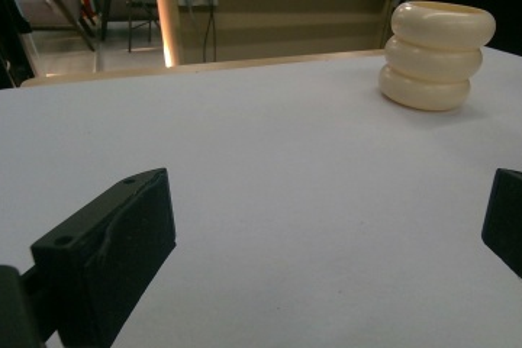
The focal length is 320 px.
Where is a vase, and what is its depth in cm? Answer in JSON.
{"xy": [442, 31], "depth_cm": 30.0}
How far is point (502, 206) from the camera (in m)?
0.088
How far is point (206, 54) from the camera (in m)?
1.511
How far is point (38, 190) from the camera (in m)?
0.206
